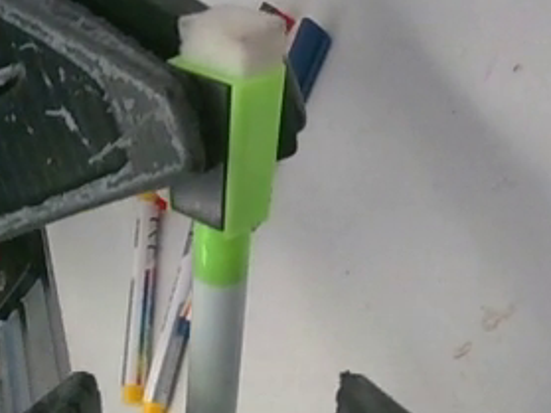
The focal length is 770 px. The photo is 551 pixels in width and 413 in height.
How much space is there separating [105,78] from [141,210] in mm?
269

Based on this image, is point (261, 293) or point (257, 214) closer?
point (257, 214)

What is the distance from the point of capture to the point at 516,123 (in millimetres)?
246

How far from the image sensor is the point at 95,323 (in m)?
0.386

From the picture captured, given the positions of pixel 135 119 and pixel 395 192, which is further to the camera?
pixel 395 192

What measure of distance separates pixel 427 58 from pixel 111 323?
0.196 meters

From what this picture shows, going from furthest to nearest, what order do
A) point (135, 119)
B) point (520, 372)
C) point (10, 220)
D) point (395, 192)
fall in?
1. point (395, 192)
2. point (520, 372)
3. point (10, 220)
4. point (135, 119)

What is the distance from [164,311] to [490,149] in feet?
0.541

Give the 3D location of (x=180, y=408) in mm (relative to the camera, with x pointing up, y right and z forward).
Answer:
(-85, -40, 314)

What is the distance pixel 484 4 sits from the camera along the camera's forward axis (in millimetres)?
273

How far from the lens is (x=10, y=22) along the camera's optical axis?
117 millimetres

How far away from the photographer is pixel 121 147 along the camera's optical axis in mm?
109

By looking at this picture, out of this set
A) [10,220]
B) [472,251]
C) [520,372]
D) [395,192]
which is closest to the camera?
[10,220]

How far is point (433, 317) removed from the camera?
24.2 centimetres

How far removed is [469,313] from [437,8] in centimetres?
11.7

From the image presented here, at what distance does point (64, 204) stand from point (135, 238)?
9.78 inches

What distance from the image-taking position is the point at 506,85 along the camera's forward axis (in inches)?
10.01

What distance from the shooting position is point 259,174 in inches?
4.29

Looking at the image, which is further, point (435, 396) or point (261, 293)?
point (261, 293)

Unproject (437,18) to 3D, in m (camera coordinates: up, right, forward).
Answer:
(0.066, 0.057, 0.287)

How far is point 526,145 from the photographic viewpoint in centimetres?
24.1

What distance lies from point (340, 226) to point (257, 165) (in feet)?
0.590

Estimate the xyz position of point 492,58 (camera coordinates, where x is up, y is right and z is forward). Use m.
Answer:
(0.048, 0.070, 0.263)
